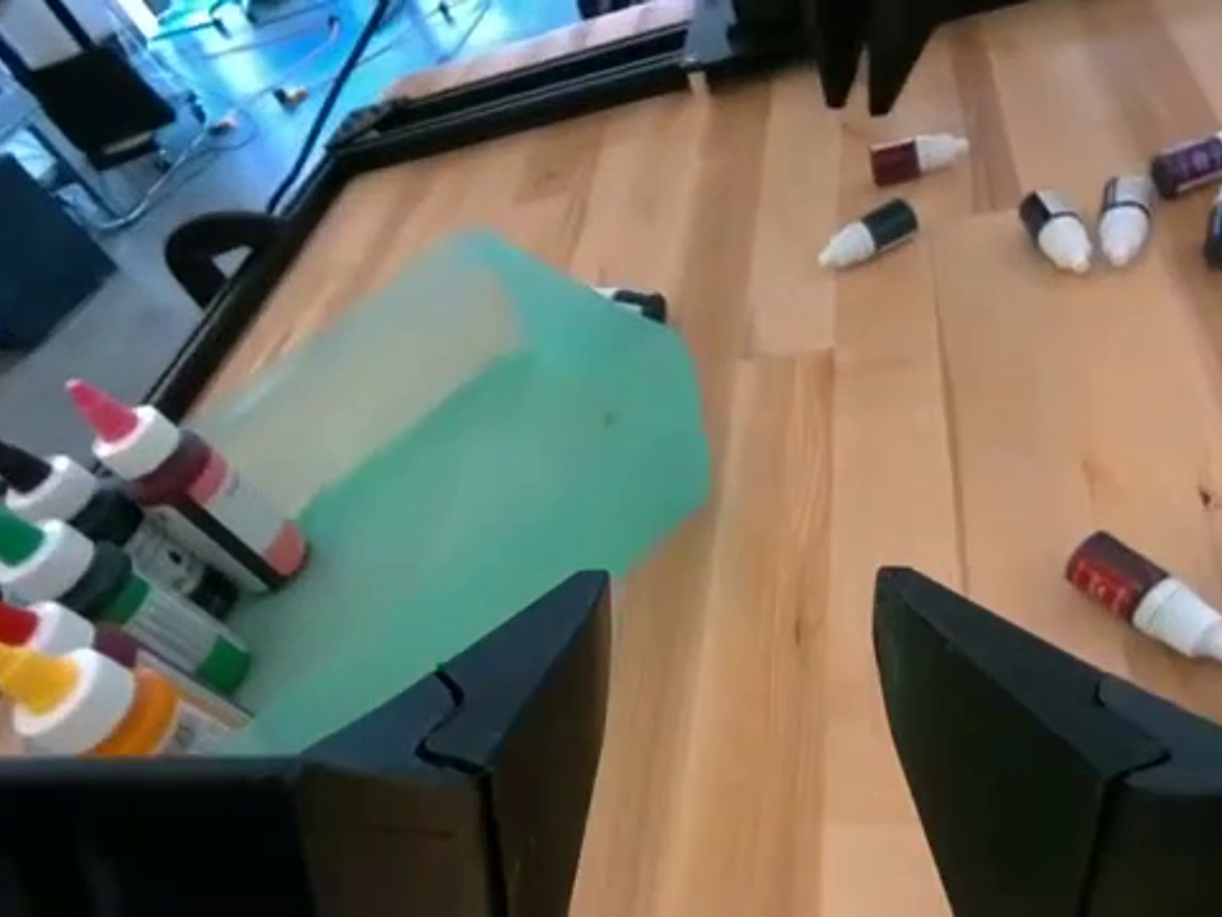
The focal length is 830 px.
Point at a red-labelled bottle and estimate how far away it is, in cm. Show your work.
Pixel: (217, 513)
Edge pixels: (73, 380), (287, 579)
Span in pixels = sqrt((287 - 73)**2 + (579 - 380)**2) = 292 px
True span ~ 11.6 cm
Distance = focal length * true span / span in pixels = 830 * 11.6 / 292 = 33.0 cm
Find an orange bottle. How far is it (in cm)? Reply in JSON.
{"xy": [98, 711], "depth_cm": 23.1}
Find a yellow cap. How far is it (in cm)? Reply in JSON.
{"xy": [36, 676], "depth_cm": 22.6}
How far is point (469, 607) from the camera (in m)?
0.275
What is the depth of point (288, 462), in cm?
40.4
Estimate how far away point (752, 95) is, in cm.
54.5
